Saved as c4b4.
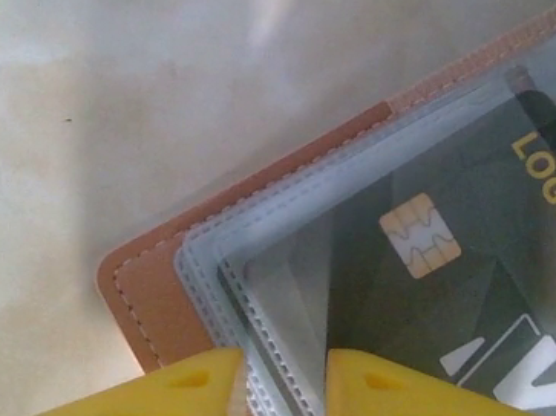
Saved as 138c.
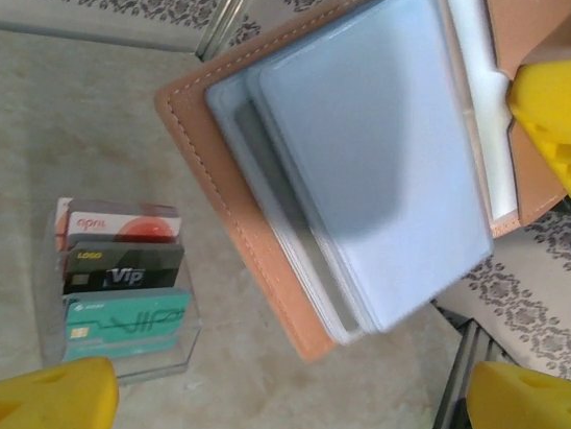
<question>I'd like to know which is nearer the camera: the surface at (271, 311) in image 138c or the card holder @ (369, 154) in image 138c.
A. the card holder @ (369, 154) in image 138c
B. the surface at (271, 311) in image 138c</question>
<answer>A.</answer>
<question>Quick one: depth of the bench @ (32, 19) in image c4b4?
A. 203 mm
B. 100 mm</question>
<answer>B.</answer>
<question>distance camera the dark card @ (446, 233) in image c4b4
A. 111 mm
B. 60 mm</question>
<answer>A.</answer>
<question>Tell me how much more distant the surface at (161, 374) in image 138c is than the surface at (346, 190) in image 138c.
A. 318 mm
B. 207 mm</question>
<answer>B.</answer>
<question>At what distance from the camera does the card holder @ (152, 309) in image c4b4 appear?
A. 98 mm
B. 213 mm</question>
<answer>A.</answer>
